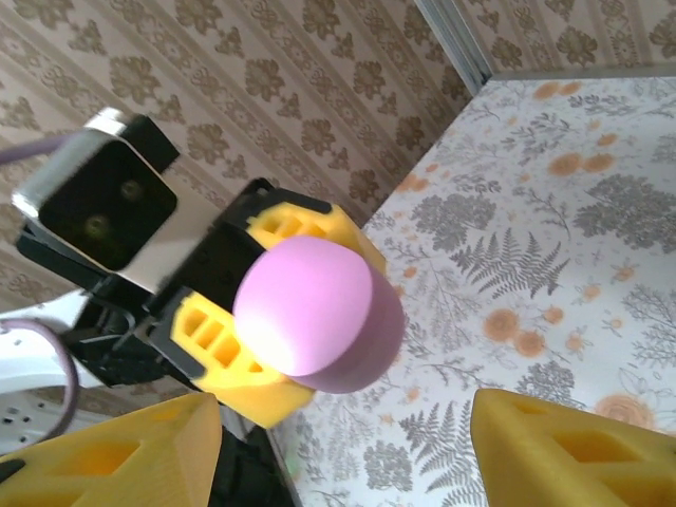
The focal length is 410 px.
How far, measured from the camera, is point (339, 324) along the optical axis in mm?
113

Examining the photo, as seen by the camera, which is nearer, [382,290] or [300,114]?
[382,290]

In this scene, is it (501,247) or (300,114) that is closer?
(501,247)

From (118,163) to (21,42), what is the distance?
1.861 ft

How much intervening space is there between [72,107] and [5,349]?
427 millimetres

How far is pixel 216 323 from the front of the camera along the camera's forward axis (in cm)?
15.8

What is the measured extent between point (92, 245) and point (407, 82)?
0.747m

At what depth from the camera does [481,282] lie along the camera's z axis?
0.521m

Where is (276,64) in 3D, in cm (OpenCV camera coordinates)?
(-10.8, -31.3, 68.2)

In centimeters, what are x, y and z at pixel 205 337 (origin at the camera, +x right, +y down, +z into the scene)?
(-5.2, 3.2, 15.7)

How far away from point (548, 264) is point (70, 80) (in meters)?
0.679

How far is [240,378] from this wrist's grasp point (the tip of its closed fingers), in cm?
5.5

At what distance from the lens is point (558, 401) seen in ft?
1.258

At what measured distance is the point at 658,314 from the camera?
370mm

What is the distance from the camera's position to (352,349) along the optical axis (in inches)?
4.42

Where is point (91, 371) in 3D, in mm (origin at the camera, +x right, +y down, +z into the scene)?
(-178, 84, 291)

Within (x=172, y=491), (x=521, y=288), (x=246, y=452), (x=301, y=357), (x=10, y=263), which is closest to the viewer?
(x=172, y=491)

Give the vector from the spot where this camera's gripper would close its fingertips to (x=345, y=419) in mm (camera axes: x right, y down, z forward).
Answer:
(5, 181, 442)

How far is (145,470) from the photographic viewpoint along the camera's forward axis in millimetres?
61

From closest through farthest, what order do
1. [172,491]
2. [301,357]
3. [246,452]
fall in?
[172,491], [301,357], [246,452]

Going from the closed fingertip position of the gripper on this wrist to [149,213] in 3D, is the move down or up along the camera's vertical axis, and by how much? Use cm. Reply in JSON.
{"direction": "up", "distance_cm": 5.2}

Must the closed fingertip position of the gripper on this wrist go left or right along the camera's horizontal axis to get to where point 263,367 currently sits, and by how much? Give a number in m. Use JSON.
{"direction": "left", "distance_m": 0.027}

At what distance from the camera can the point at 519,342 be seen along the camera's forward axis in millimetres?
441

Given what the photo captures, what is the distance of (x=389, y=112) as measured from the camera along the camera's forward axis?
796 mm

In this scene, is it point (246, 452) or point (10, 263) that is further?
point (10, 263)

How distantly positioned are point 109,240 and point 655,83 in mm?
643

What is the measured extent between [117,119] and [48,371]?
23.2 centimetres
